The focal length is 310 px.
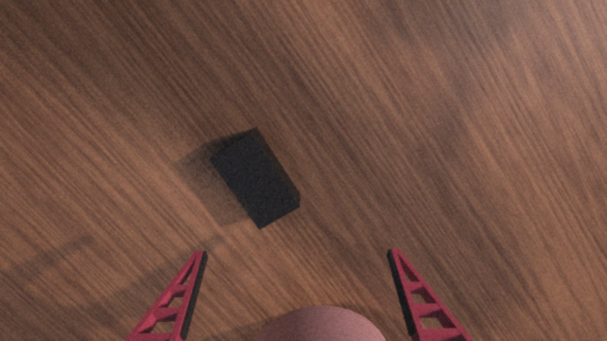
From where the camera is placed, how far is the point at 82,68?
0.181m

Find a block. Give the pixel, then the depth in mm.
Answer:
(257, 179), 175 mm

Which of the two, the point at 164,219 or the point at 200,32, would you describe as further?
the point at 164,219

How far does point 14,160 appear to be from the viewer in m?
0.196

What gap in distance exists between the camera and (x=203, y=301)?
0.224 m

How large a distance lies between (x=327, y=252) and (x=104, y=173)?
0.514ft

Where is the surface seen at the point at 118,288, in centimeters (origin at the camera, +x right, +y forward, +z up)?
(-13.4, 22.1, -8.5)

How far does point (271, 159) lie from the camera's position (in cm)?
17.9

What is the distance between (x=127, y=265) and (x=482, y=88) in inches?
10.31

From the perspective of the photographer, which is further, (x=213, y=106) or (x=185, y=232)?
(x=185, y=232)

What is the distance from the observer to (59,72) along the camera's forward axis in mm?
181

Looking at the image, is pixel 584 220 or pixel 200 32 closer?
pixel 200 32

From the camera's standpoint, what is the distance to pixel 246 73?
7.15 inches

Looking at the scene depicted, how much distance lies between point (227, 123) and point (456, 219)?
16.4 centimetres

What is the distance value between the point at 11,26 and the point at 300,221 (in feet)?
0.670

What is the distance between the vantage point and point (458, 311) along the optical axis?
0.226 meters

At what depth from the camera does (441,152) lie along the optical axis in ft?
0.638

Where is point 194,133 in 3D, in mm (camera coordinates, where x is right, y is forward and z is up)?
(-68, 191, 23)
